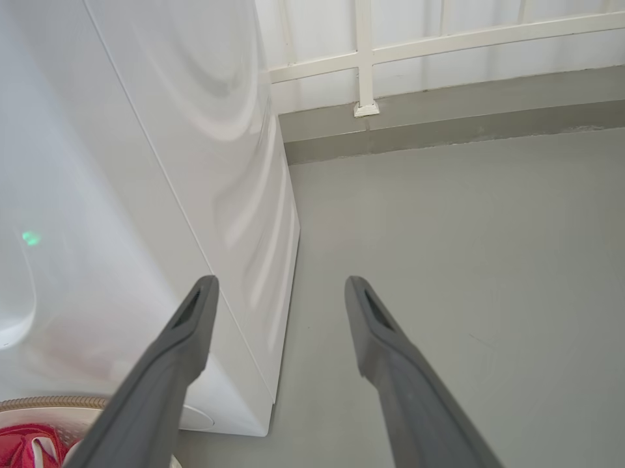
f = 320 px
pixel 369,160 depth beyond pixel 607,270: 37cm.
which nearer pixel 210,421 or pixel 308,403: Pixel 210,421.
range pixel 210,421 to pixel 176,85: 36cm.
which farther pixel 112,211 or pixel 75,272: Pixel 75,272.
